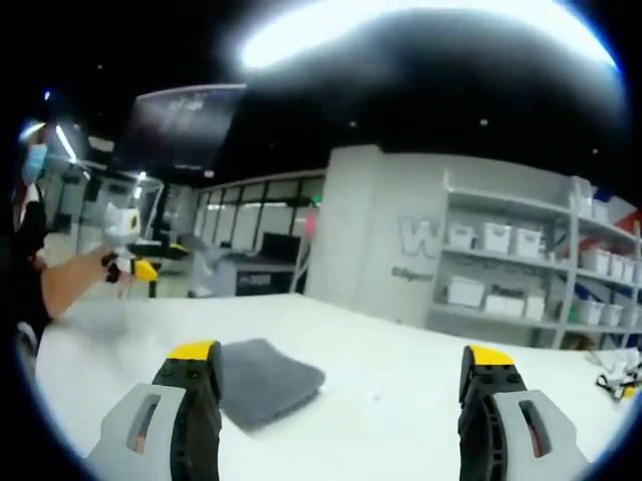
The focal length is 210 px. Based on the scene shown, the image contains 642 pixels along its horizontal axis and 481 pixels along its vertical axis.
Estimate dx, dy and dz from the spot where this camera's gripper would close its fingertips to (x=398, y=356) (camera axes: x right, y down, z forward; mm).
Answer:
(107, 139, 212)

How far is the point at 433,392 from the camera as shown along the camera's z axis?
227 mm

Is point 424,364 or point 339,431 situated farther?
point 424,364

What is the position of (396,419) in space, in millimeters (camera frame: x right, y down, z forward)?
(74, 200, 183)

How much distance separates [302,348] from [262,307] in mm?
236

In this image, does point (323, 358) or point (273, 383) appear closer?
point (273, 383)

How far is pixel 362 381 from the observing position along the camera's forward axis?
0.266 meters

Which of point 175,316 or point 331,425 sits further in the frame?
point 175,316

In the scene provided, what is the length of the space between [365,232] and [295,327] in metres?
1.802

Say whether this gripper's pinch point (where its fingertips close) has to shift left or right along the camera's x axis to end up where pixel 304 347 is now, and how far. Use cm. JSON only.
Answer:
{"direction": "left", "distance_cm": 6.5}

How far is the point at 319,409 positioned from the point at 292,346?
169mm

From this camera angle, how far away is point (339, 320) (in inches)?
20.09

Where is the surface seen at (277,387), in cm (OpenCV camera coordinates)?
(-7.2, 17.7, 22.5)

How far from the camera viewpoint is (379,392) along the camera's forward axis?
0.786 ft

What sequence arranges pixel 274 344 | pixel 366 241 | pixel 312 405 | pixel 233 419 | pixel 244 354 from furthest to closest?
pixel 366 241 > pixel 274 344 > pixel 244 354 > pixel 312 405 > pixel 233 419

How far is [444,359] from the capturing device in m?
0.317

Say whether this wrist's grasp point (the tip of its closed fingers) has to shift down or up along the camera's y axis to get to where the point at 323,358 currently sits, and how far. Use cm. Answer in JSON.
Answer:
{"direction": "down", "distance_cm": 13.0}

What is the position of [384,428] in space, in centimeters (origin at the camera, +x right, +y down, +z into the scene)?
(5.7, 20.0, 16.9)

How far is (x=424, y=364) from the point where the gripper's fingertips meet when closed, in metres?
0.274

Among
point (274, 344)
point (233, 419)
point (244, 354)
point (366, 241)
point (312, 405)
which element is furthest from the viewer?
point (366, 241)

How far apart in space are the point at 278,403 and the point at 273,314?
32.3 centimetres

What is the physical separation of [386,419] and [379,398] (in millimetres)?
41

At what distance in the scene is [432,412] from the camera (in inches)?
7.33

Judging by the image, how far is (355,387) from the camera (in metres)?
0.251

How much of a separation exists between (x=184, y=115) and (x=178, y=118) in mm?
26

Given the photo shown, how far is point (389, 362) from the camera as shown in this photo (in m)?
0.320

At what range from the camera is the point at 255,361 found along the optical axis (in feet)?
0.897
